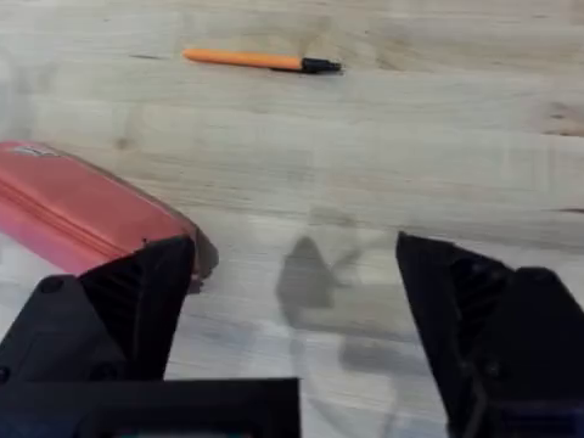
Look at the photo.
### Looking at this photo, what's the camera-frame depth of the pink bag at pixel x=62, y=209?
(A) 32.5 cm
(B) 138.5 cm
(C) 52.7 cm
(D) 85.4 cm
A

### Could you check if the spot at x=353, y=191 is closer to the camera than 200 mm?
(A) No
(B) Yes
A

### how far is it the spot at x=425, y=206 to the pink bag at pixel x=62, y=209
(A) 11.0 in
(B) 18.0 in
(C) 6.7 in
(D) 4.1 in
A

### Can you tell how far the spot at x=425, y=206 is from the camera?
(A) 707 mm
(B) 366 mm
B

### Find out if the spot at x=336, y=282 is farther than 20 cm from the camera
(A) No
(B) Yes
B

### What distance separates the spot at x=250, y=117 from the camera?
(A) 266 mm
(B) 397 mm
B

